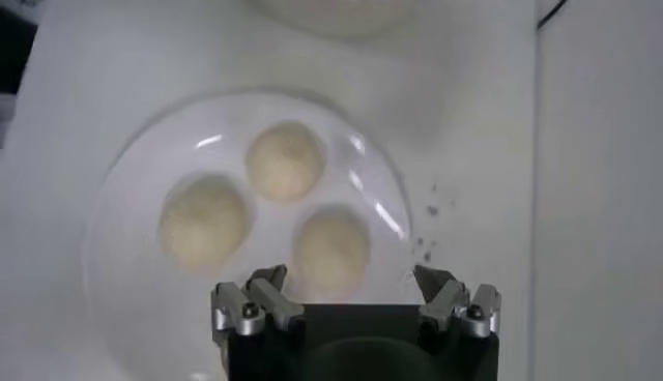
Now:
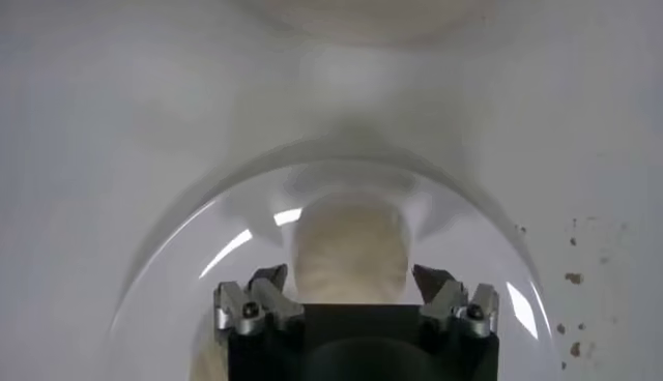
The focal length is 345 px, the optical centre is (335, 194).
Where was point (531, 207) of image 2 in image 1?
[411, 160]
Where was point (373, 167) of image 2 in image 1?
[309, 105]
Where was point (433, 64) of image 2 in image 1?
[360, 58]
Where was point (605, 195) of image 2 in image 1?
[459, 163]
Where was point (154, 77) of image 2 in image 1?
[171, 21]
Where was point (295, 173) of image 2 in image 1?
[258, 98]
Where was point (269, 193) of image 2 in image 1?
[239, 108]
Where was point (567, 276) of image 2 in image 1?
[428, 209]
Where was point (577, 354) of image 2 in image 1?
[428, 261]
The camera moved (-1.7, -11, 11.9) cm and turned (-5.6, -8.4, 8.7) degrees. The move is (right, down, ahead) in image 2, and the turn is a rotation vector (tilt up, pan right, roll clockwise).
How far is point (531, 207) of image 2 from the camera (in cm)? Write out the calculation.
Match in image 1: (411, 160)
Lens distortion: small
Corrected for the turn = (411, 160) rotated by (5.6, 8.4, -8.7) degrees = (459, 107)
Disparity in y = 107 − 207 = -100 px
Pixels from centre = 107 − 194 = -87 px
Depth = (focal length × move down − pixels from centre × move ahead) / disparity = (345 × (-11) − (-87) × 11.9) / (-100) = (-3795 − (-1035.3)) / (-100) = -2759.7 / (-100) = 27.6 cm
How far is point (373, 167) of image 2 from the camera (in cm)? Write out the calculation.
Match in image 1: (309, 105)
Lens distortion: small
Corrected for the turn = (309, 105) rotated by (5.6, 8.4, -8.7) degrees = (343, 70)
Disparity in y = 70 − 167 = -97 px
Pixels from centre = 70 − 194 = -124 px
Depth = (focal length × move down − pixels from centre × move ahead) / disparity = (345 × (-11) − (-124) × 11.9) / (-97) = (-3795 − (-1475.6)) / (-97) = -2319.4 / (-97) = 23.9 cm
